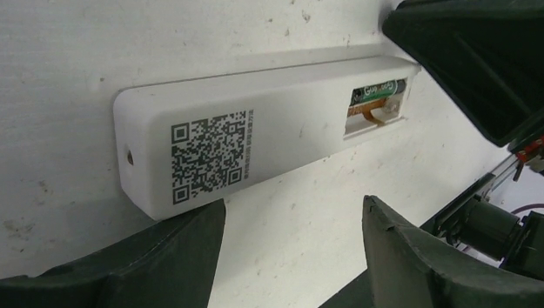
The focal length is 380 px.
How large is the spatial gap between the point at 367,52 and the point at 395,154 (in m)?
0.10

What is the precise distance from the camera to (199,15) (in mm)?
118

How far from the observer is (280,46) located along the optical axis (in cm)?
14.5

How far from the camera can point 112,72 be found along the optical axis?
0.351ft

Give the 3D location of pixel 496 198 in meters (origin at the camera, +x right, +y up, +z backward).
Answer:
(0.400, -0.078, -0.635)

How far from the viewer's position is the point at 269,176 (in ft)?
0.45

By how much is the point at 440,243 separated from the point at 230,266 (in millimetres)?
113

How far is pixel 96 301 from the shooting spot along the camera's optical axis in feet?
0.21

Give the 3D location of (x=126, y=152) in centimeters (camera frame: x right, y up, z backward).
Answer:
(-4.0, 0.1, -10.8)

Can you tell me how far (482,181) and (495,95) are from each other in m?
0.39

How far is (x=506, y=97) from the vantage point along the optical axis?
0.15 meters

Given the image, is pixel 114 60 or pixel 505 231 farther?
pixel 505 231

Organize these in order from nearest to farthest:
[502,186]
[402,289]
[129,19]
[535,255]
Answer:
[402,289]
[129,19]
[535,255]
[502,186]

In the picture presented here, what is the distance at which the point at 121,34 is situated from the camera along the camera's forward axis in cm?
10.4

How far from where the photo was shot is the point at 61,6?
93mm

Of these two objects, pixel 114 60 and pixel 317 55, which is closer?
pixel 114 60

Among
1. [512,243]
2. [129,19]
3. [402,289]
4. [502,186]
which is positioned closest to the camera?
[402,289]

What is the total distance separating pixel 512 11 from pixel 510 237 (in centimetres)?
37.5

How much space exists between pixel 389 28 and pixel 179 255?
141 mm

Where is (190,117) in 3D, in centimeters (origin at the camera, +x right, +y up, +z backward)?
(-2.2, 1.0, -10.4)

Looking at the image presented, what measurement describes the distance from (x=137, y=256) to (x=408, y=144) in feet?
0.74

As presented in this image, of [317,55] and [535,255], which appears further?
[535,255]

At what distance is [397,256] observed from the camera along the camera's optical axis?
87 mm
